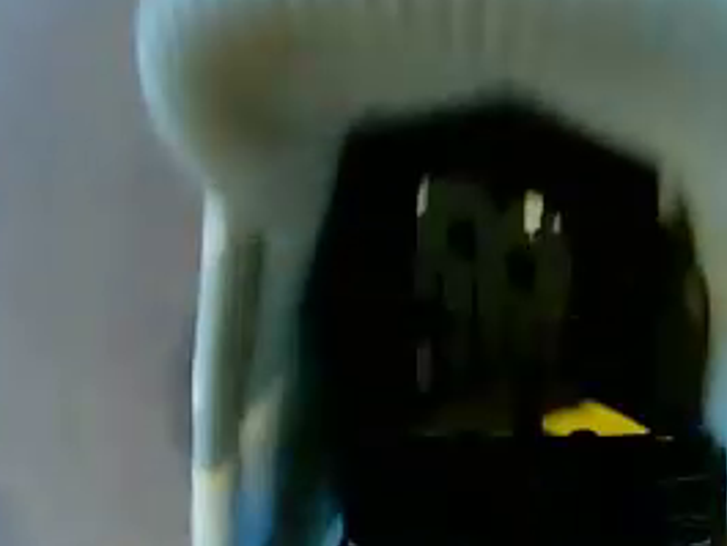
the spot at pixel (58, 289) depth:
17 cm.
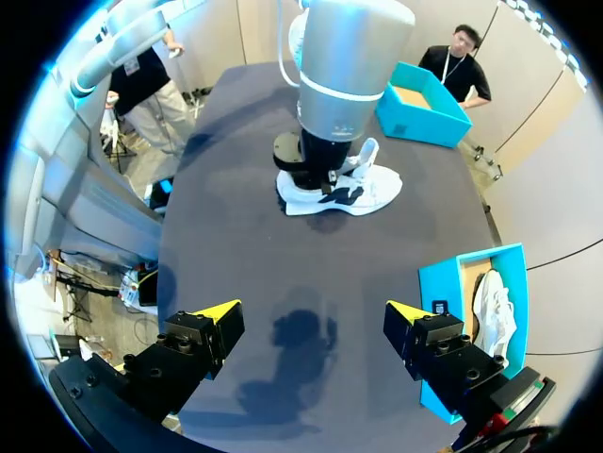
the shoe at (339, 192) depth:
39 cm.
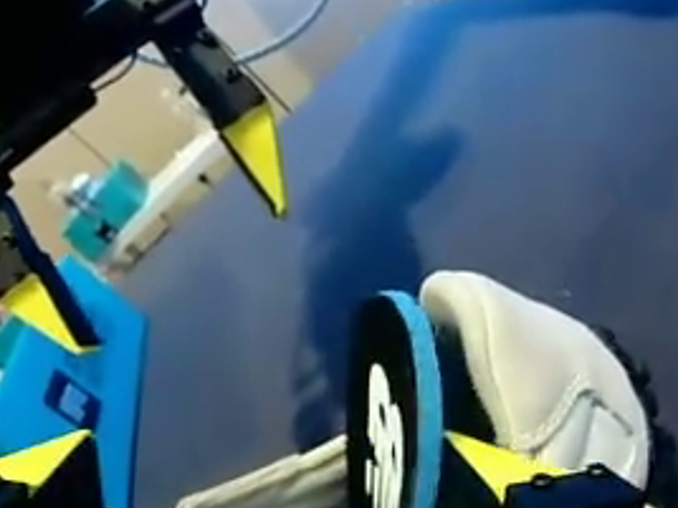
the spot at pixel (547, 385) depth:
11 cm.
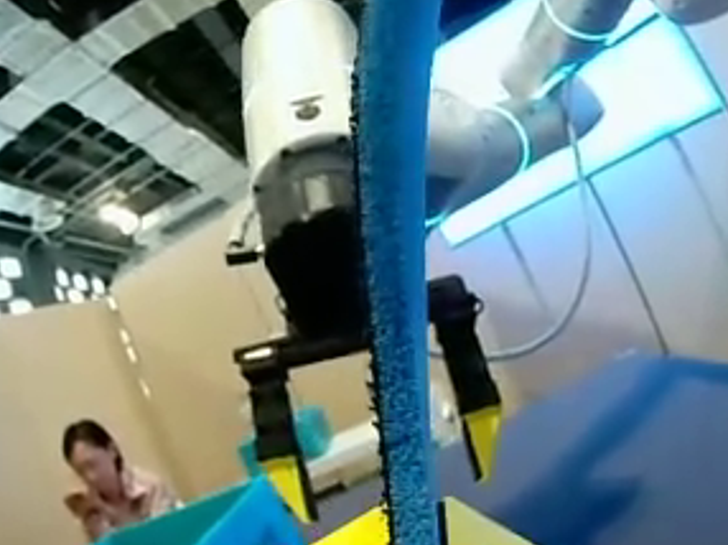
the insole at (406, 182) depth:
6 cm.
